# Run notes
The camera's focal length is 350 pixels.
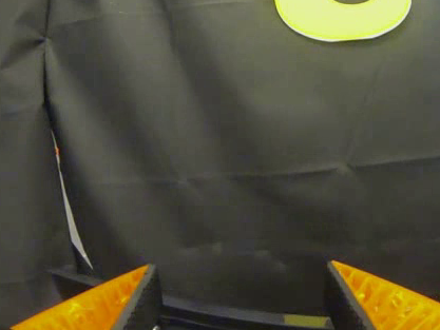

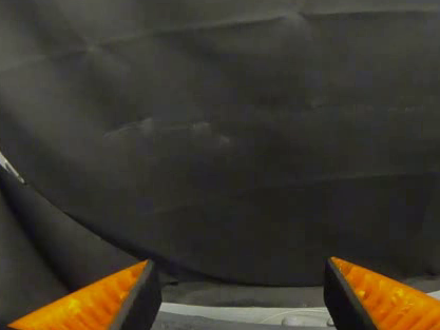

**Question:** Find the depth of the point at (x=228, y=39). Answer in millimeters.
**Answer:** 494 mm.

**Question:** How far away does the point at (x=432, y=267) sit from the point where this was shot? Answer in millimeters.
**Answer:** 761 mm.

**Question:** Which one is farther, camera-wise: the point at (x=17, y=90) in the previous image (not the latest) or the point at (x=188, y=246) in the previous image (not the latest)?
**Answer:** The point at (x=188, y=246) in the previous image (not the latest).

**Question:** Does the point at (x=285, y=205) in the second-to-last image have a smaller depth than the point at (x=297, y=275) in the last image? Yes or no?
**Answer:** Yes.

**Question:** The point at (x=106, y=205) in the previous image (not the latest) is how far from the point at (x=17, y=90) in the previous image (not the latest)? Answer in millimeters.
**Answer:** 326 mm.

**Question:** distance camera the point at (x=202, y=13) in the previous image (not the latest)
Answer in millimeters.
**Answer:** 612 mm.

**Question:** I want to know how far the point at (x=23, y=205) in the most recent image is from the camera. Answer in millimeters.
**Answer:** 599 mm.

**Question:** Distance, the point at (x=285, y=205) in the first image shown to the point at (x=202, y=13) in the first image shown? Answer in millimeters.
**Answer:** 465 mm.

